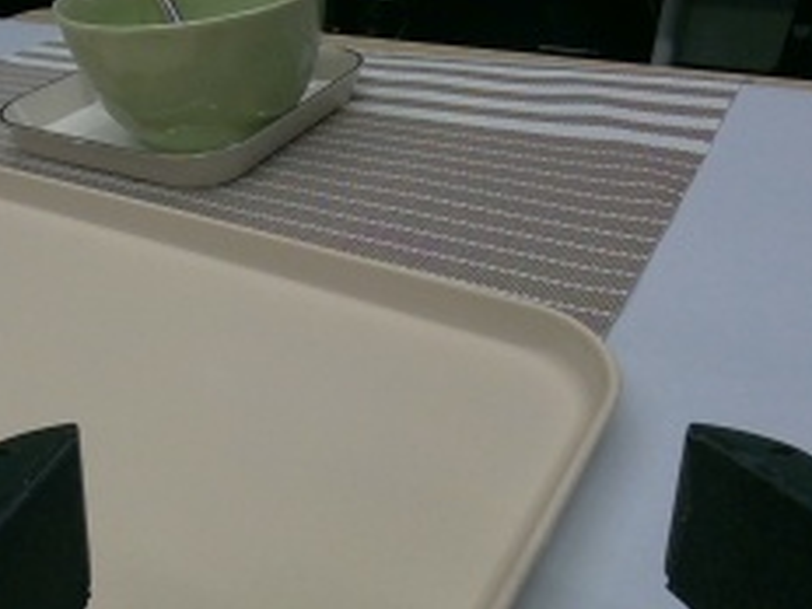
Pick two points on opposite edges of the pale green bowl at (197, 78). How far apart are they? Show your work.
Actual size ≈ 9.6 cm
Opposite edges: (85, 75), (309, 75)
Size in the image = 309 - 85 = 224 px
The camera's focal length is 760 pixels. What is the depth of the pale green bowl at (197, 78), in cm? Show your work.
Depth = focal length * actual size / size in the image = 760 * 9.6 / 224 = 32.6 cm
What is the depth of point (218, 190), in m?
0.328
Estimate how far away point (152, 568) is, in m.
0.179
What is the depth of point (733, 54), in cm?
143.3
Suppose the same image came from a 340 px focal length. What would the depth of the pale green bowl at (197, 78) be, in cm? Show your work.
Depth = focal length * actual size / size in the image = 340 * 9.6 / 224 = 14.6 cm
